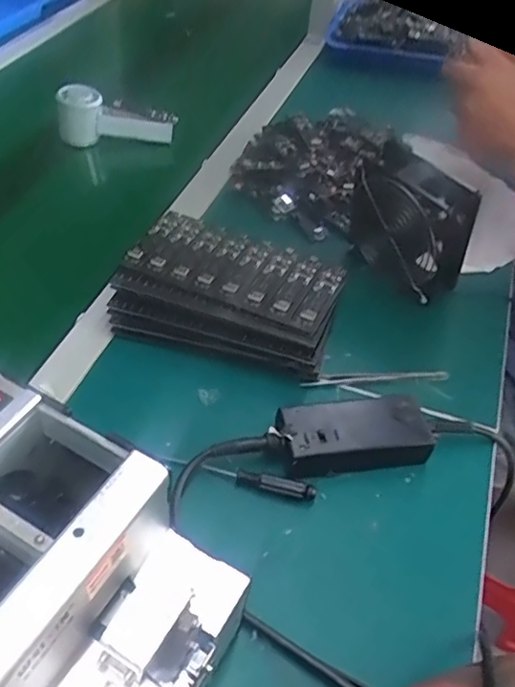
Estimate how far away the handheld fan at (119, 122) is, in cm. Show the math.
Edge pixels: (57, 119), (177, 119)
True size across the line of sight: about 15.7 cm
Size in pixels = 177 - 57 = 120 px
Focal length: about 610 px
Distance = focal length * true size / size in pixels = 610 * 15.7 / 120 = 79.8 cm
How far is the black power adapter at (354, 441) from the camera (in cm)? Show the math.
Edge pixels: (284, 444), (430, 426)
True size across the line of sight: about 11.8 cm
Size in pixels = sqrt((430 - 284)^2 + (444 - 426)^2) = 147 px
Distance = focal length * true size / size in pixels = 610 * 11.8 / 147 = 49.0 cm
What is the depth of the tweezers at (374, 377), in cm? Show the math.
Edge pixels: (301, 383), (448, 376)
True size across the line of sight: about 13.1 cm
Size in pixels = sqrt((448 - 301)^2 + (383 - 376)^2) = 147 px
Distance = focal length * true size / size in pixels = 610 * 13.1 / 147 = 54.4 cm
